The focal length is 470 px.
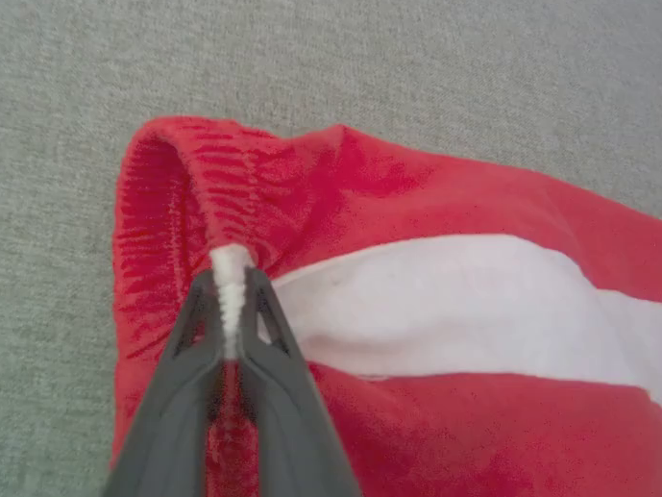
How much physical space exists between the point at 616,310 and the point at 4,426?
193 mm

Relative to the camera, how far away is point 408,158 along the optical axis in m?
0.157

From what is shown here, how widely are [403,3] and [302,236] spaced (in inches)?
4.89

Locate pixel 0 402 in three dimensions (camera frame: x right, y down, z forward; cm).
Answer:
(-7.5, 3.5, 9.6)

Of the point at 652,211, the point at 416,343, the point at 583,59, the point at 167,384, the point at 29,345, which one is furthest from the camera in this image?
the point at 583,59

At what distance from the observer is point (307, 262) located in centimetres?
13.1

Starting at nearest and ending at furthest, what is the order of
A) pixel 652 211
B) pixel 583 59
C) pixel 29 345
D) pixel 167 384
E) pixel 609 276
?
pixel 167 384 → pixel 29 345 → pixel 609 276 → pixel 652 211 → pixel 583 59

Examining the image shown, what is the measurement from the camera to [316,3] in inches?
6.93

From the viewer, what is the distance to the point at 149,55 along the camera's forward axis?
0.137 m

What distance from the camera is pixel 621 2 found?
0.297m

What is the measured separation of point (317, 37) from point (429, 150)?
0.184ft

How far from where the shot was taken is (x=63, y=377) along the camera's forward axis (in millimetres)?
103

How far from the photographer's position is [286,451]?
0.065m

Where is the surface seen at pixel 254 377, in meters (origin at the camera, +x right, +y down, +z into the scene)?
(-0.013, 0.021, 0.077)

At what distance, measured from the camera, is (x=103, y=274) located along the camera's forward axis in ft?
0.369

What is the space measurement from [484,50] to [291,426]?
7.55 inches

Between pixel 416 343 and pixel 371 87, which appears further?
pixel 371 87

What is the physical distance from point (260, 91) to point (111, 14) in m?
0.052

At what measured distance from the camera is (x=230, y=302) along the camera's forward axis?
0.294ft

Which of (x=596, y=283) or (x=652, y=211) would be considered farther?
(x=652, y=211)

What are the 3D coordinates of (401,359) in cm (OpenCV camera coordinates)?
(1.8, 2.9, 12.8)

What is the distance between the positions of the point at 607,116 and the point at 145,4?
0.670ft
